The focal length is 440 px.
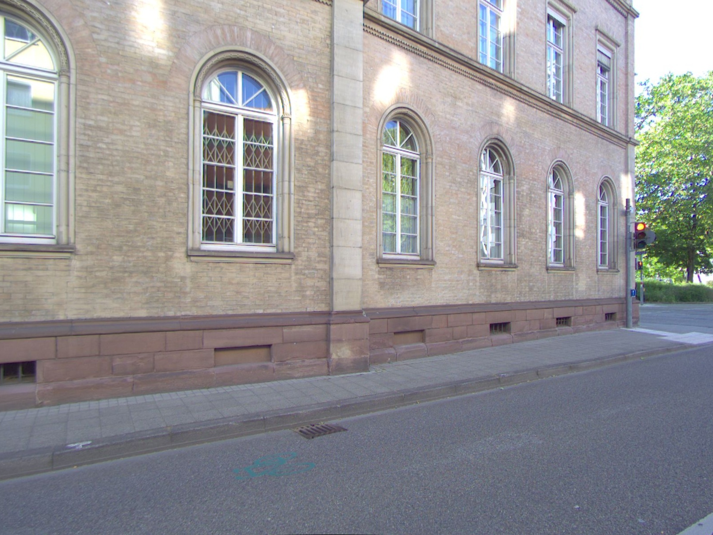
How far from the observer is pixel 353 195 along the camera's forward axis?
7141 millimetres

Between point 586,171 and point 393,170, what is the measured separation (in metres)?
7.90

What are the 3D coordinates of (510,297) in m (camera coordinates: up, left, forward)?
(-0.70, -3.71, 10.76)

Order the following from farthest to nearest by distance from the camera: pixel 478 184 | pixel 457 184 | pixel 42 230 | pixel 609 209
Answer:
pixel 609 209 → pixel 478 184 → pixel 457 184 → pixel 42 230

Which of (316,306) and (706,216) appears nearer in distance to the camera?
(316,306)

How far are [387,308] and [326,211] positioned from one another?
84.5 inches

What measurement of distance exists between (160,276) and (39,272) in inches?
52.4

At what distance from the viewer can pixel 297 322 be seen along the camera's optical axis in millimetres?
6573

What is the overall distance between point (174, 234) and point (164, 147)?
1.11 m

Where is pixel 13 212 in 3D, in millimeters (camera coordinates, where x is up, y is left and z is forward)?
(676, 4380, 5386)

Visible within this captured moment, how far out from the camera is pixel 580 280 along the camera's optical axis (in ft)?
43.2

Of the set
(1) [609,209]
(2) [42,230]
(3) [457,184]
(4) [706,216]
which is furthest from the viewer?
(4) [706,216]

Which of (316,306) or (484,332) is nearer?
(316,306)

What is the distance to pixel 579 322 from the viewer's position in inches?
502

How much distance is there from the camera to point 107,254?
5.34 m

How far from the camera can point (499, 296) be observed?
10419mm

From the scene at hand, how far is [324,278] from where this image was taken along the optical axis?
272 inches

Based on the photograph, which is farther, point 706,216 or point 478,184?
point 706,216

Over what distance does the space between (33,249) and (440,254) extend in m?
6.85

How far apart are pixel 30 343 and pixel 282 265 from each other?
326 centimetres

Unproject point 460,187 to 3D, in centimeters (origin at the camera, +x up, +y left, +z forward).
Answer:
(164, -222, 952)

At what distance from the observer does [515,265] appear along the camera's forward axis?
35.7 feet

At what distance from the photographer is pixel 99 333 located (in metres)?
5.23
